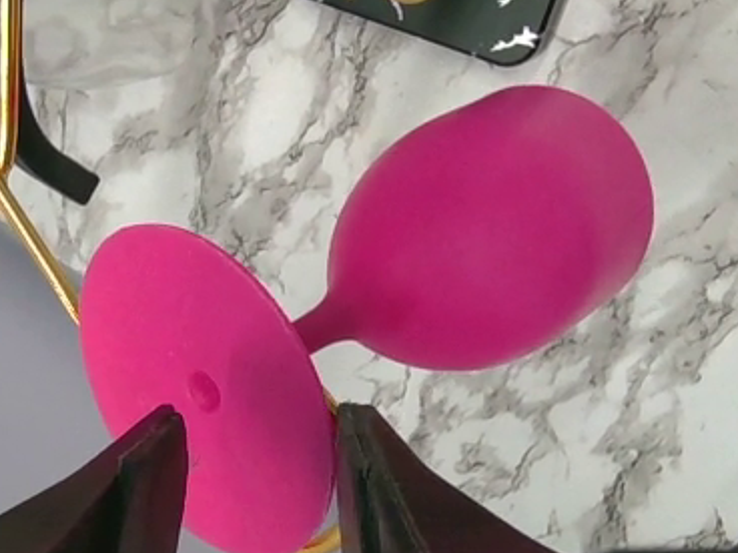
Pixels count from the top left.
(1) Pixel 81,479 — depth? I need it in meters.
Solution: ~0.099 meters
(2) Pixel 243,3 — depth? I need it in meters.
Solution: ~0.457 meters
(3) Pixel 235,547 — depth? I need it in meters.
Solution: ~0.168 meters
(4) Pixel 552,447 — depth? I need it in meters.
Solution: ~0.470 meters
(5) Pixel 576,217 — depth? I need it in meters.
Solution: ~0.225 meters
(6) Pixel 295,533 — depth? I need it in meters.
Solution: ~0.155 meters
